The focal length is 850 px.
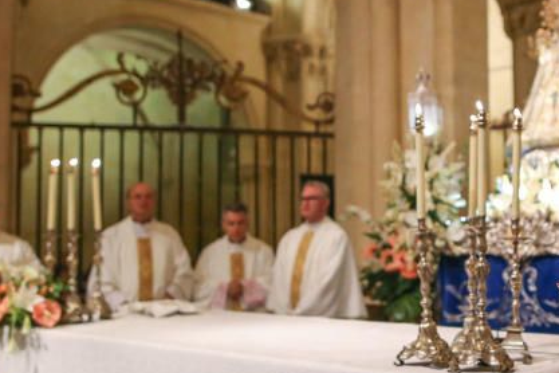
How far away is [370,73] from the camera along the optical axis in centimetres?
799

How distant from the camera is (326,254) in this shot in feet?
21.3

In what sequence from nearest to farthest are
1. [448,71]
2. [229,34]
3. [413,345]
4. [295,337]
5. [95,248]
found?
[413,345], [295,337], [95,248], [448,71], [229,34]

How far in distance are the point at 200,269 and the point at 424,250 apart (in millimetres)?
4849

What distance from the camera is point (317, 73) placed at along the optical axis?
16.8 metres

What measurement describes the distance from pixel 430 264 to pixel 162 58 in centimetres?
1532

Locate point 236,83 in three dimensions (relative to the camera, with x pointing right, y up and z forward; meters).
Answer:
(-0.49, 1.24, 10.54)

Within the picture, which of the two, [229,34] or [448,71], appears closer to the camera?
[448,71]

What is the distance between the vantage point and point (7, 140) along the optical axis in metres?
7.74

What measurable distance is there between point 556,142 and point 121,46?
12.6 metres

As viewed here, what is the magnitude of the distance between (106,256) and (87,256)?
851 cm

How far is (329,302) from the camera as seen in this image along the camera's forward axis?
6444mm

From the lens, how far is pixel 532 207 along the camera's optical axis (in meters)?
5.08

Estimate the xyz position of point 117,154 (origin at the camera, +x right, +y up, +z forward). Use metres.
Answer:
(-2.92, 0.59, 16.44)

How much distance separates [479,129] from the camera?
9.07 ft

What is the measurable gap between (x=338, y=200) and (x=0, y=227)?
290 cm

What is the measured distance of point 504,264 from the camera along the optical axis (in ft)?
17.9

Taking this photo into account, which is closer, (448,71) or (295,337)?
(295,337)

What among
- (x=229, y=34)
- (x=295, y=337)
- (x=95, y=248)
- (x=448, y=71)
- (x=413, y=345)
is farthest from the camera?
(x=229, y=34)

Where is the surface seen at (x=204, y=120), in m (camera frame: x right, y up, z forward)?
(-1.42, 1.31, 17.21)

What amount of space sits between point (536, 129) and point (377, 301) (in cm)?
180

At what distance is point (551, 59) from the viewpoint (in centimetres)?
642

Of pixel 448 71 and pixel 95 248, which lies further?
pixel 448 71
